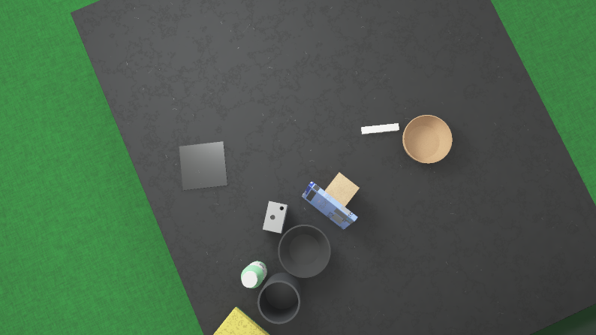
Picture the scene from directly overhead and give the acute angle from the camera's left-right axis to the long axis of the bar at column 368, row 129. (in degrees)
6

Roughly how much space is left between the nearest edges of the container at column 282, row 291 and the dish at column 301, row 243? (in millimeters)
7

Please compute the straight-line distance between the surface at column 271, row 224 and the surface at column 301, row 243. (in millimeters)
89

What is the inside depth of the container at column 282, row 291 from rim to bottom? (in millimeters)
117

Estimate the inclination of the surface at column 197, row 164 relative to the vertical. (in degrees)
90

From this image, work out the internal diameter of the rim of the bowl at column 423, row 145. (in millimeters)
106

